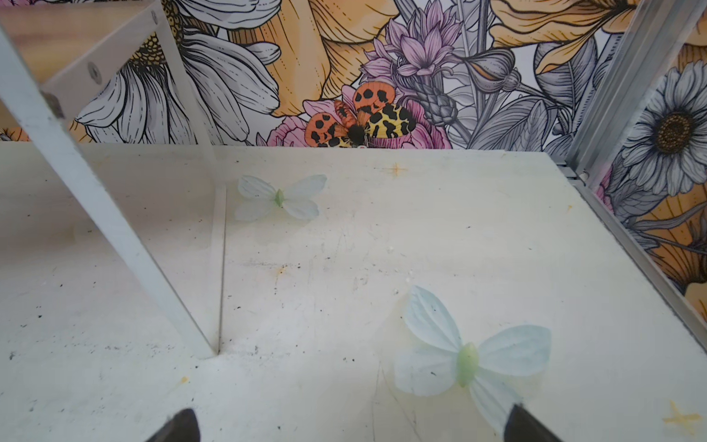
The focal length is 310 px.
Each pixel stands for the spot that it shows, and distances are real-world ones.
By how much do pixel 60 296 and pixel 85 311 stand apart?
0.104 feet

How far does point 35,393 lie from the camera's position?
18.6cm

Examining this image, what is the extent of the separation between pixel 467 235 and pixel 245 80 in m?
0.331

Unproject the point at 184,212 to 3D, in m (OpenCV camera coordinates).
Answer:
(-0.178, -0.006, 0.325)

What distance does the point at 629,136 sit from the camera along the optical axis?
38.8 centimetres

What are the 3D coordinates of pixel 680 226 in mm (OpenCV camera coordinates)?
(332, 6, 316)

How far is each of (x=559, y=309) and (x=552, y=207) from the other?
13.4cm

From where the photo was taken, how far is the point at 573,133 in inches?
17.11

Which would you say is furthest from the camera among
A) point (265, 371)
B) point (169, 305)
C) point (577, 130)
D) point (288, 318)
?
point (577, 130)

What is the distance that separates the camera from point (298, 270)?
0.869 feet

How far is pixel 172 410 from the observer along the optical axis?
17.9 centimetres

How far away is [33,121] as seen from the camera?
0.342 ft

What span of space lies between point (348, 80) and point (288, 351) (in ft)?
1.060

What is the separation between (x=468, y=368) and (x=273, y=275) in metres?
0.164

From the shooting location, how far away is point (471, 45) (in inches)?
14.95

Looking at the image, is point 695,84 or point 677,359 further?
point 695,84

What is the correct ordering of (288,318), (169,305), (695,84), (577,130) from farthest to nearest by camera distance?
(577,130)
(695,84)
(288,318)
(169,305)

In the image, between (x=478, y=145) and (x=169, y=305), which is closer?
(x=169, y=305)

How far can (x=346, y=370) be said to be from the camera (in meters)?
0.198

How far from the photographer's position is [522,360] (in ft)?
0.669

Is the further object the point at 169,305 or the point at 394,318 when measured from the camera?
the point at 394,318

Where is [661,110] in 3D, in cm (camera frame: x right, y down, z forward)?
(33.6, -11.2, 35.1)

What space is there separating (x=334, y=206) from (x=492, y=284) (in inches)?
6.66
